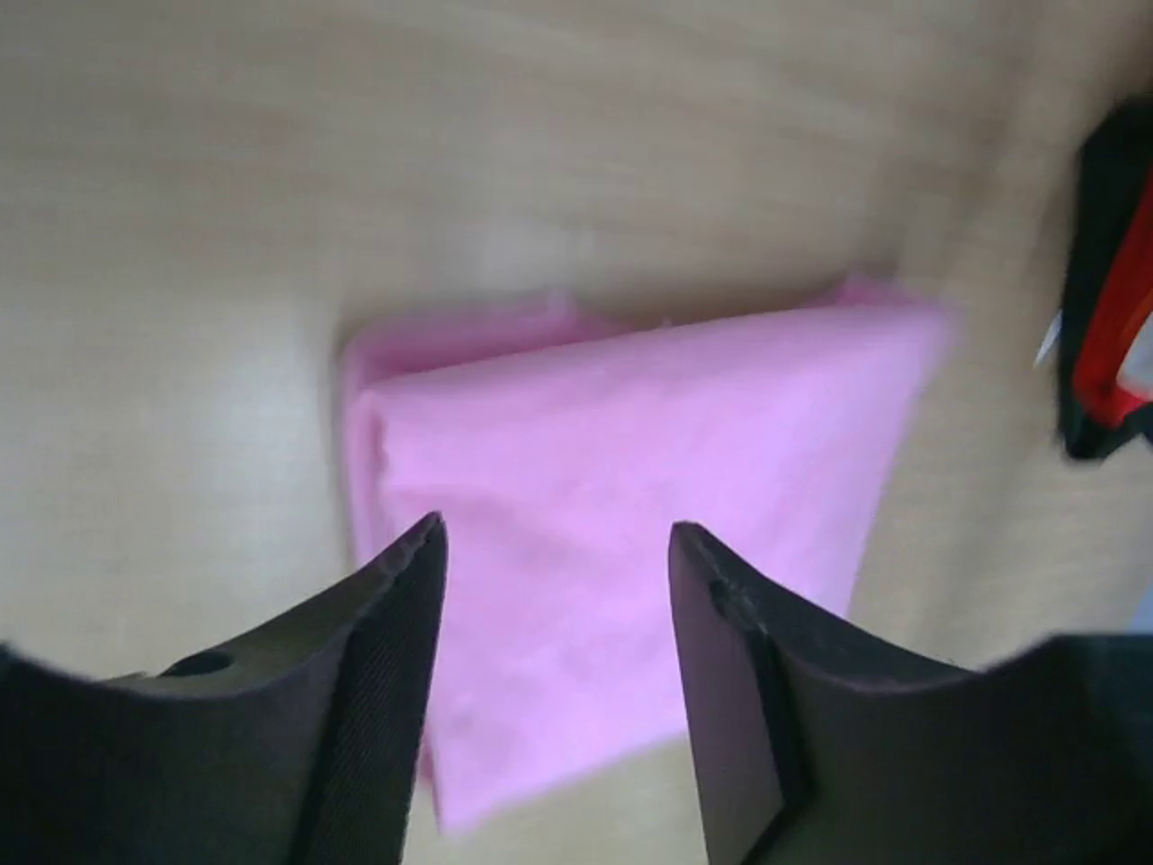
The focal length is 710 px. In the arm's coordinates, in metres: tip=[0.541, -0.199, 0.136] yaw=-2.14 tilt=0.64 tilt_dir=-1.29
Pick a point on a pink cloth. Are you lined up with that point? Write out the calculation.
Pink cloth: at (559, 437)
Where the gripper would land if lowered straight down: (435, 389)
Gap right in the image ≈ 0.044 m
Gap up in the image ≈ -0.026 m
Image right, in the arm's axes = (cos(yaw), sin(yaw)) = (cos(-2.14), sin(-2.14)) = (-0.539, -0.842)
Image up, in the arm's axes = (-sin(yaw), cos(yaw)) = (0.842, -0.539)
Move = gap right × image right + gap up × image up = 0.044 × (-0.539, -0.842) + (-0.026) × (0.842, -0.539) = (-0.046, -0.023) m
New position = tip + move = (0.541, -0.199) + (-0.046, -0.023) = (0.495, -0.222) m
Distance to move = √((-0.046)² + (-0.023)²) = 0.051 m
Lined up (within 0.02 m)? 0.051 ≥ 0.02, so no
